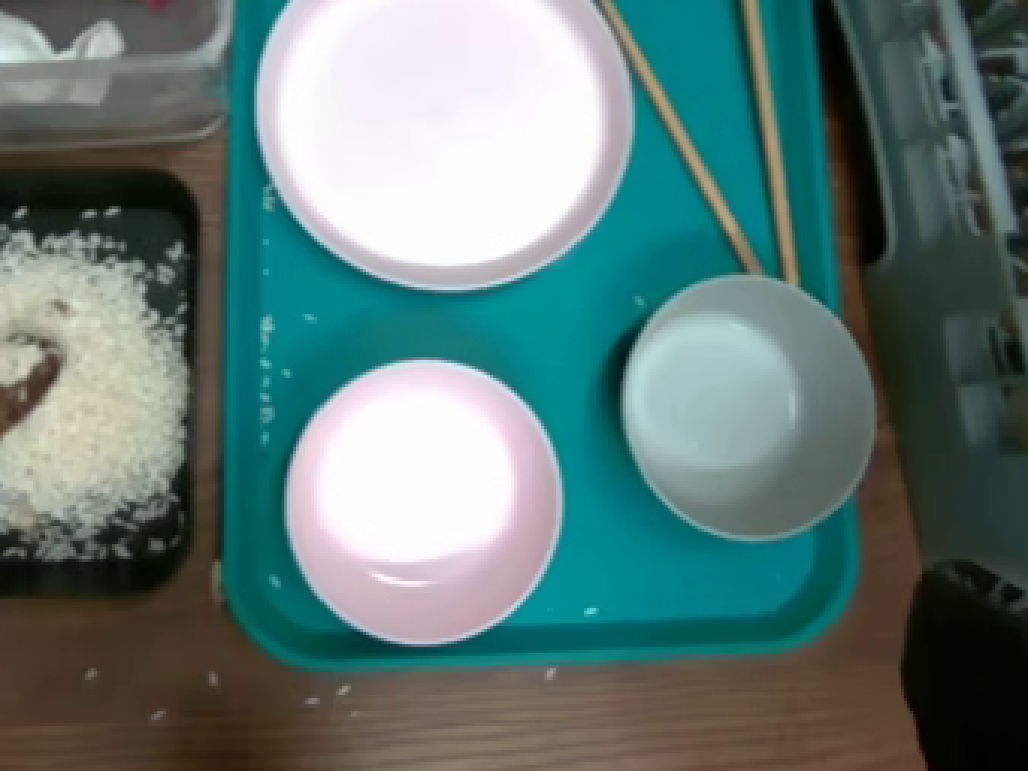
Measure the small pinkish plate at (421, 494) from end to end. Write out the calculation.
True size ~ 12.0 cm
Opposite edges: (424, 361), (424, 645)
Size in pixels = 645 - 361 = 284 px
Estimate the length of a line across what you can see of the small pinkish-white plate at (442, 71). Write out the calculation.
True size ~ 18.4 cm
Opposite edges: (258, 110), (630, 110)
Size in pixels = 630 - 258 = 372 px
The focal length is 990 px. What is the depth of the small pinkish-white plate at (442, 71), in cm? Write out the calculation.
Distance = focal length * true size / size in pixels = 990 * 18.4 / 372 = 49.0 cm
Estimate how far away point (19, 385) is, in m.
0.439
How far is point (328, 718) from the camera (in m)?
0.448
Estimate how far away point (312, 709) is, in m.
0.448
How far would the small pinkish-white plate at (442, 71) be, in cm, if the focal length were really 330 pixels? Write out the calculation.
Distance = focal length * true size / size in pixels = 330 * 18.4 / 372 = 16.3 cm
